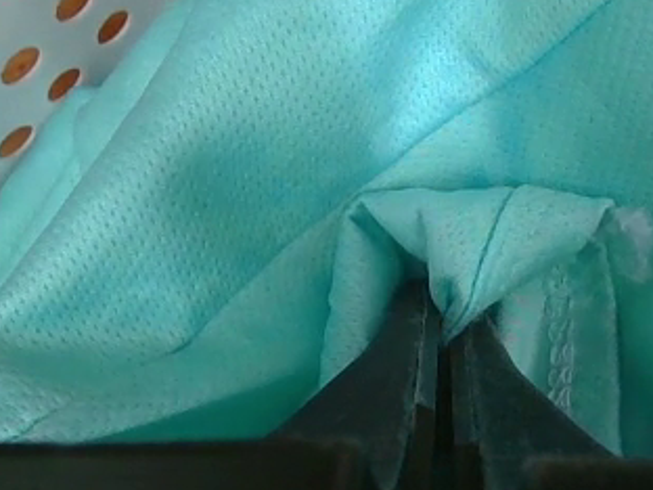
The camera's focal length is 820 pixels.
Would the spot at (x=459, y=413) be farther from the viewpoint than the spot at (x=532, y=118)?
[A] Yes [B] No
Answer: B
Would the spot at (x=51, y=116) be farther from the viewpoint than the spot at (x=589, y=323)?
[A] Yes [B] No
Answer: A
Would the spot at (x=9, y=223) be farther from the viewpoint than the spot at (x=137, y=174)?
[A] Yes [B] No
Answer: A
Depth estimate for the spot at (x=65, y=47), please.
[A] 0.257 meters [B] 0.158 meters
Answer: B
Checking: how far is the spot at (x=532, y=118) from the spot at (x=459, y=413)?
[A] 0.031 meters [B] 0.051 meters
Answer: B
